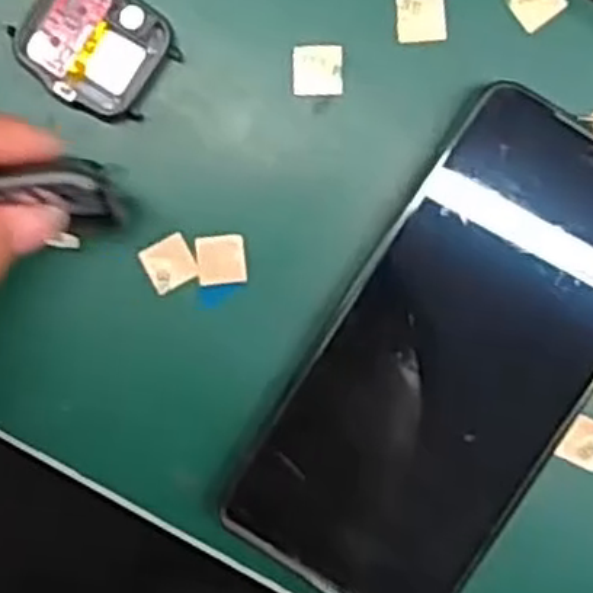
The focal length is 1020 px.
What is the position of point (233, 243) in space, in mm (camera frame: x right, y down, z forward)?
(-21, -17, 324)

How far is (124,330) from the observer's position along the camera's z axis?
0.324 m

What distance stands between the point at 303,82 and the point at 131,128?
5.7 cm

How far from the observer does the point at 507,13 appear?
0.321 metres

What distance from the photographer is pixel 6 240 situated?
0.277m

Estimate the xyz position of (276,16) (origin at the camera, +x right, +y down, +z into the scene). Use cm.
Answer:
(-0.7, -9.0, 32.0)

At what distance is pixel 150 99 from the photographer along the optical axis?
320 millimetres

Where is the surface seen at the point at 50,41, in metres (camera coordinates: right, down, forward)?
(-0.077, -0.080, 0.307)

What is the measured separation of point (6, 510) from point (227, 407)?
8.66 inches

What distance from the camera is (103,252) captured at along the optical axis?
32.0 cm

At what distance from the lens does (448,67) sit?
1.058ft

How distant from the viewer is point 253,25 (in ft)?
1.052

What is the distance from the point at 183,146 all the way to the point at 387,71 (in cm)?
6.9

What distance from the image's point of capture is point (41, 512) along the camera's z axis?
491 mm

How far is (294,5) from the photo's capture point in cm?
32.0
